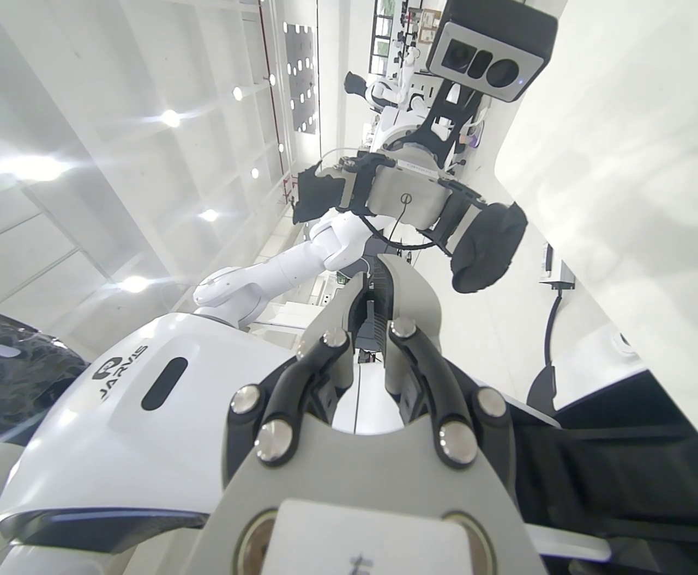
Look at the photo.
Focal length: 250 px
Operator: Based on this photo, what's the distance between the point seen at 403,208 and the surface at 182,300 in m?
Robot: 6.33 m
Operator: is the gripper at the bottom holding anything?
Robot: no, it doesn't look like there's anything between its fingers.
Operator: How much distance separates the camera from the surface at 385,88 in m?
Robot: 2.38 m
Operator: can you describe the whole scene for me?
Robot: it's a bright, mostly white indoor space full of robotic equipment, seen at an odd angle with ceiling lights off to the left. a grey two-fingered gripper fills the lower middle, with a white robot body marked jarvis beside it. further back there's a white robot arm, another gripper with black pads and a dark camera-like box near the top.
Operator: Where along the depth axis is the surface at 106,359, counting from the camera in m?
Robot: 0.34 m
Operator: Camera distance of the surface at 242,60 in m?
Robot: 5.35 m
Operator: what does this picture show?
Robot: a robot gripper's view of a bright white room with other robot arms and equipment around it.
